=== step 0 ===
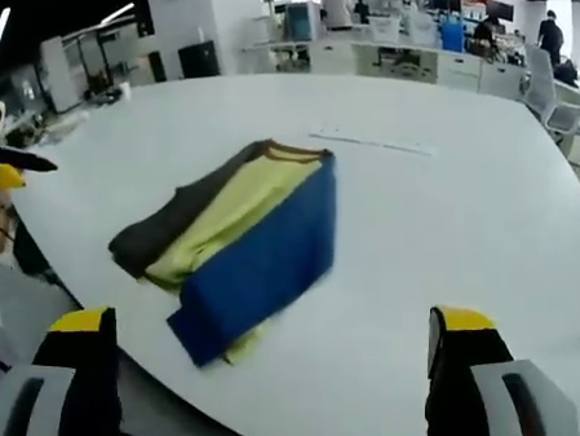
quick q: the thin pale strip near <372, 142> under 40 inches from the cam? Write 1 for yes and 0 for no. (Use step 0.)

1

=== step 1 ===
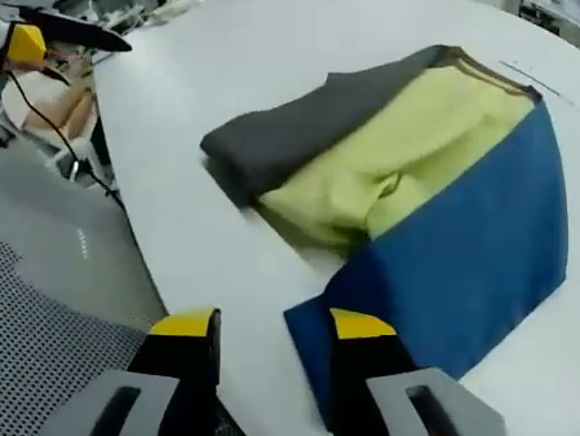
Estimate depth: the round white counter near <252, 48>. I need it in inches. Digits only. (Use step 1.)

17.2

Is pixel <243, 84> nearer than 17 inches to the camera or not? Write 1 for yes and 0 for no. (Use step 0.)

0

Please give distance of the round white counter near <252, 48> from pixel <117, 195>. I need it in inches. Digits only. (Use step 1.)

14.2

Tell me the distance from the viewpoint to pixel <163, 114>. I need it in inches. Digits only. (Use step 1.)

13.6

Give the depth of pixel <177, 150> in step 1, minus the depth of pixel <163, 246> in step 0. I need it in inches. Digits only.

-3.7

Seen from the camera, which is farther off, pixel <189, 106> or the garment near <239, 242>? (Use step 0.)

pixel <189, 106>

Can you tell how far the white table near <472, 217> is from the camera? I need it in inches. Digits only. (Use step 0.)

14.8

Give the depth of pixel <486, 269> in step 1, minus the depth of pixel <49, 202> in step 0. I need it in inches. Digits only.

-16.2

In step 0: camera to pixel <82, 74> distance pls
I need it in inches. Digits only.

159.3

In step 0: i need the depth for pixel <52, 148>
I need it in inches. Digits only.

36.3

